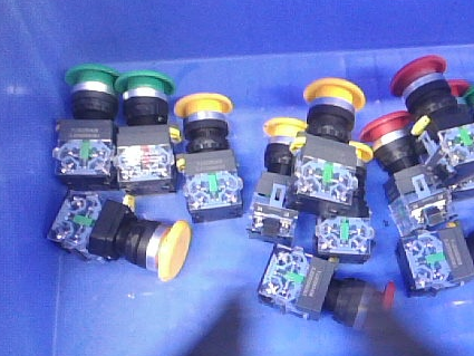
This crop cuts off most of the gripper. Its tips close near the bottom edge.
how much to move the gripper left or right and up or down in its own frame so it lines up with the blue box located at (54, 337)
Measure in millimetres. 142 millimetres left, then 120 millimetres down
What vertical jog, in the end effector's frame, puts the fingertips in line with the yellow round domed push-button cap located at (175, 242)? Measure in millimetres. 67 millimetres down
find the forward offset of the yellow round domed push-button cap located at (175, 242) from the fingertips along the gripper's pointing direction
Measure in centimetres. around 19.8 centimetres
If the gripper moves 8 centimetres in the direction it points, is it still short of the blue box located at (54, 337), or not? yes
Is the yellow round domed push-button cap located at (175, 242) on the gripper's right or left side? left
